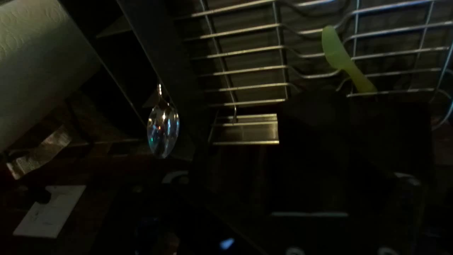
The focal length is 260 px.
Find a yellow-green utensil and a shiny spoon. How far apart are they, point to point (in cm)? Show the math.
Yellow-green utensil: pixel (337, 57), depth: about 29.3 cm
Shiny spoon: pixel (162, 128), depth: about 30.5 cm
Gap in the image plane: about 21.5 cm
Depth gap = 30.5 - 29.3 = 1.2 cm
Total distance = sqrt(gap in the image plane^2 + depth gap^2) = sqrt(21.5^2 + 1.2^2) = 21.5 cm
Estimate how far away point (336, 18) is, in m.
0.31
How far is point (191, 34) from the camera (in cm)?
34.8
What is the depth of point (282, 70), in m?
0.37
